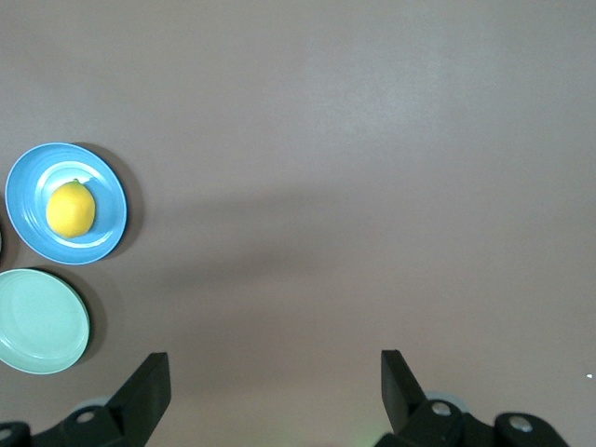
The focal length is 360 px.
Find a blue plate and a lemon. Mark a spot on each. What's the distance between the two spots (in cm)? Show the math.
Blue plate: pixel (50, 165), depth ≈ 57.6 cm
Lemon: pixel (71, 204), depth ≈ 53.6 cm
Gap in the image plane ≈ 8.8 cm
Depth gap = 57.6 − 53.6 = 4.0 cm
Total distance = √(gap in the image plane² + depth gap²) = √(8.8² + 4.0²) = 9.7 cm
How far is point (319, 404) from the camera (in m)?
0.649
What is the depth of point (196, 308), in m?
0.624
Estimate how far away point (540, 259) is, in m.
0.570
